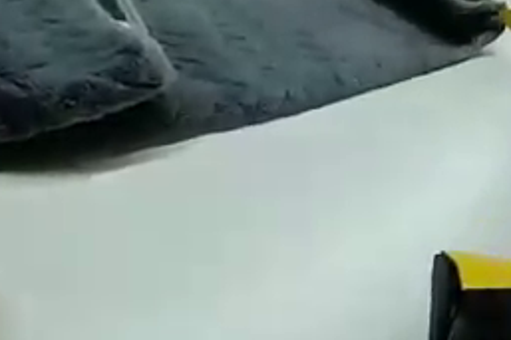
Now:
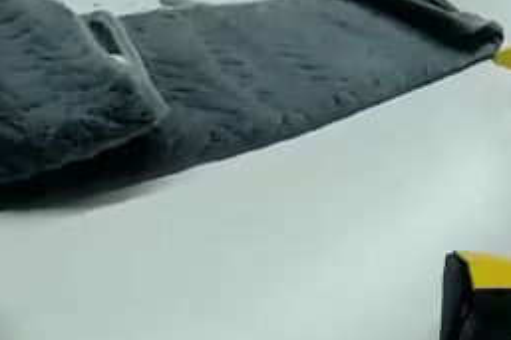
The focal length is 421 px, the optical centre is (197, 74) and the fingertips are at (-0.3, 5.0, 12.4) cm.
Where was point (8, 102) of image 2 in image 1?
[12, 60]
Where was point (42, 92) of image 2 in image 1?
[47, 52]
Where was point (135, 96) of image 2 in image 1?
[143, 59]
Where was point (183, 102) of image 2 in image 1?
[187, 72]
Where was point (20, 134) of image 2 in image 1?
[24, 92]
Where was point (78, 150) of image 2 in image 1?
[84, 111]
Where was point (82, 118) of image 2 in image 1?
[89, 79]
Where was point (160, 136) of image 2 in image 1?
[165, 102]
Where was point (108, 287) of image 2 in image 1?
[108, 256]
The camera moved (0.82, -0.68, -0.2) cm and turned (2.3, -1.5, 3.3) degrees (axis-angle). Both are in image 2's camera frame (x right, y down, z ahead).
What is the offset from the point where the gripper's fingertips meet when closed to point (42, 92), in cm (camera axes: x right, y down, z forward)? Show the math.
Match in image 1: (47, 52)
Lens distortion: small
With the camera's turn undone = (47, 52) rotated by (-2.3, 1.5, -3.3) degrees = (59, 77)
Shift in x = 59 − 42 = 17 px
Pixels from centre = 59 − 197 = -138 px
Depth = (focal length × move right − pixels from centre × move ahead) ÷ shift = (421 × 0.82 − (-138) × (-0.2)) ÷ 17 = (345.22 − 27.6) ÷ 17 = 317.62 ÷ 17 = 18.7 cm
Right of the camera ≈ -7.2 cm
Down from the camera ≈ 0.8 cm
Offset = (right, down, depth) − fingertips = (-7.2, 0.8, 18.7) − (-0.3, 5.0, 12.4) = (-6.9, -4.2, 6.3) cm
Is that point where the fingertips would close? no
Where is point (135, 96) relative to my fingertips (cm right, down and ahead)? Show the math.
Match in image 1: (143, 59)
Lens distortion: small
With the camera's turn undone = (143, 59) rotated by (-2.3, 1.5, -3.3) degrees = (154, 79)
Shift in x = 154 − 135 = 19 px
Pixels from centre = 154 − 197 = -43 px
Depth = (focal length × move right − pixels from centre × move ahead) ÷ shift = (421 × 0.82 − (-43) × (-0.2)) ÷ 19 = (345.22 − 8.6) ÷ 19 = 336.62 ÷ 19 = 17.7 cm
Right of the camera = (x − centre x) × depth ÷ focal length = (135 − 197) × 17.7 ÷ 421 = -2.6 cm
Down from the camera = (y − centre y) × depth ÷ focal length = (96 − 74) × 17.7 ÷ 421 = 0.9 cm
Offset = (right, down, depth) − fingertips = (-2.6, 0.9, 17.7) − (-0.3, 5.0, 12.4) = (-2.3, -4.1, 5.3) cm
Is that point where the fingertips would close? no
